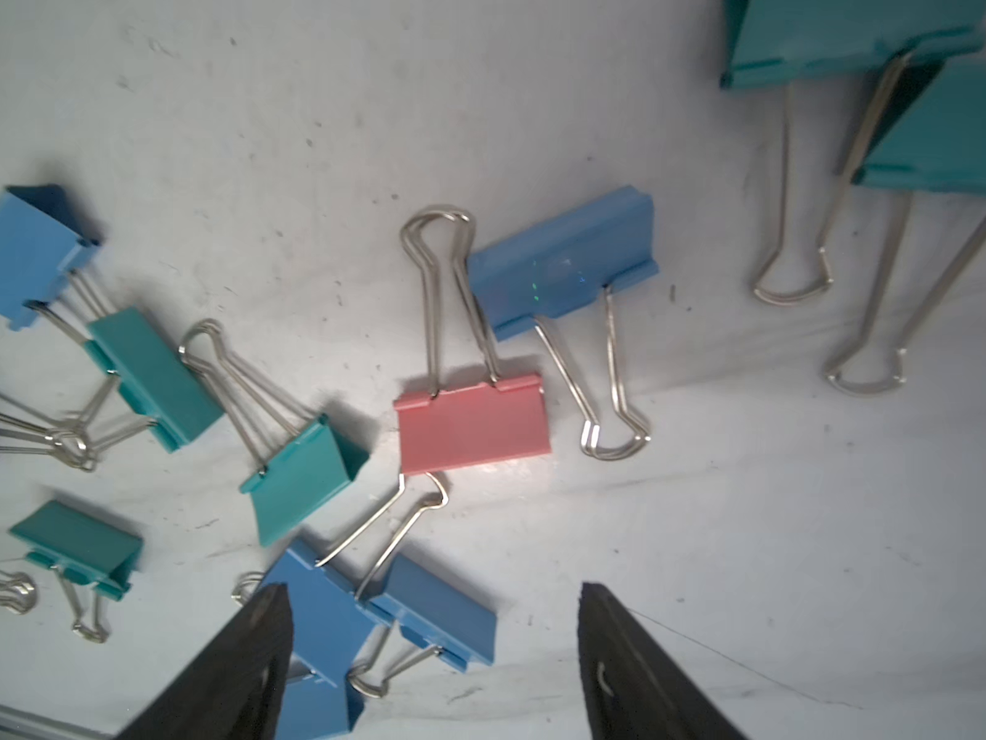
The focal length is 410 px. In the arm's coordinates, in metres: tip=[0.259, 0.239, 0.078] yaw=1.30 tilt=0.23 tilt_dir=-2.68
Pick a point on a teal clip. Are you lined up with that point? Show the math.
Teal clip: at (299, 479)
Spot straight below the gripper: (463, 464)
Offset right in the image ≈ -0.060 m
Offset up in the image ≈ -0.005 m
Image right, in the arm's axes = (cos(yaw), sin(yaw)) = (cos(1.30), sin(1.30)) = (0.267, 0.964)
Image up, in the arm's axes = (-sin(yaw), cos(yaw)) = (-0.964, 0.267)
Move = offset right · image right + offset up · image up = -0.060 · (0.267, 0.964) + (-0.005) · (-0.964, 0.267) = (-0.011, -0.059) m
New position = tip + move = (0.259, 0.239) + (-0.011, -0.059) = (0.248, 0.180) m
Length of the move = √((-0.011)² + (-0.059)²) = 0.060 m
Lined up (within 0.02 m)? 0.060 ≥ 0.02, so no
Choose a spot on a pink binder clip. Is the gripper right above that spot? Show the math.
Pink binder clip: at (476, 425)
Spot straight below the gripper: (463, 464)
Offset right in the image ≈ 0.005 m
Offset up in the image ≈ 0.020 m
Image right, in the arm's axes = (cos(yaw), sin(yaw)) = (cos(1.30), sin(1.30)) = (0.267, 0.964)
Image up, in the arm's axes = (-sin(yaw), cos(yaw)) = (-0.964, 0.267)
Move = offset right · image right + offset up · image up = 0.005 · (0.267, 0.964) + 0.020 · (-0.964, 0.267) = (-0.018, 0.010) m
New position = tip + move = (0.259, 0.239) + (-0.018, 0.010) = (0.241, 0.249) m
Length of the move = √((-0.018)² + 0.010²) = 0.021 m
Lined up (within 0.02 m)? 0.021 ≥ 0.02, so no
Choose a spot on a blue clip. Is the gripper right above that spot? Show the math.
Blue clip: at (28, 245)
Spot straight below the gripper: (463, 464)
Offset right in the image ≈ -0.151 m
Offset up in the image ≈ 0.073 m
Image right, in the arm's axes = (cos(yaw), sin(yaw)) = (cos(1.30), sin(1.30)) = (0.267, 0.964)
Image up, in the arm's axes = (-sin(yaw), cos(yaw)) = (-0.964, 0.267)
Move = offset right · image right + offset up · image up = -0.151 · (0.267, 0.964) + 0.073 · (-0.964, 0.267) = (-0.111, -0.126) m
New position = tip + move = (0.259, 0.239) + (-0.111, -0.126) = (0.148, 0.113) m
Length of the move = √((-0.111)² + (-0.126)²) = 0.168 m
Lined up (within 0.02 m)? 0.168 ≥ 0.02, so no
